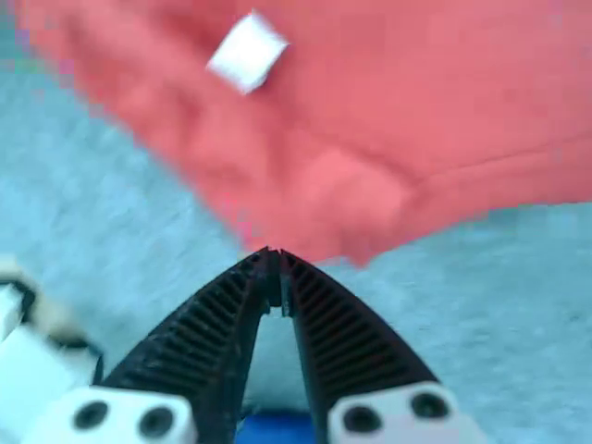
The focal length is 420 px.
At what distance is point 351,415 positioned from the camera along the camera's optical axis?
75 millimetres

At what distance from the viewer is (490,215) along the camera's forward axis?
18.4cm

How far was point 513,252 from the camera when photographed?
0.193 m

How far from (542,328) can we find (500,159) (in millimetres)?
100

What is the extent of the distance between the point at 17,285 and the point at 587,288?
294 mm

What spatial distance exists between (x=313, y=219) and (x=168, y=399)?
0.125 metres

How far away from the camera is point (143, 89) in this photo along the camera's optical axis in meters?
0.171

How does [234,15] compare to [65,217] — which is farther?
[65,217]

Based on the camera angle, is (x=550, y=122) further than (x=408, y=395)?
Yes

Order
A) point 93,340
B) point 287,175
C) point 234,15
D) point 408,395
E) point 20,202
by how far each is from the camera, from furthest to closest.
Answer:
point 93,340 > point 20,202 > point 287,175 > point 234,15 > point 408,395

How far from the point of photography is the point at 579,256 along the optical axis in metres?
0.190

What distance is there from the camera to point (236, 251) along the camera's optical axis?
0.207 meters

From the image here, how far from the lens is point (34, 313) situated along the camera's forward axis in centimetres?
24.9

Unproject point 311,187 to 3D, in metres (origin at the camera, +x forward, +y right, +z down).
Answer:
(0.185, 0.009, -0.013)

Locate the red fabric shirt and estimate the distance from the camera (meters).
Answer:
(369, 110), 0.167 meters

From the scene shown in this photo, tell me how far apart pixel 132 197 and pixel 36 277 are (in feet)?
0.270

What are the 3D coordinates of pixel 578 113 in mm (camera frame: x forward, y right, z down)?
(160, 109, -39)

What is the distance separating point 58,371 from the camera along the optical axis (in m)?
0.216
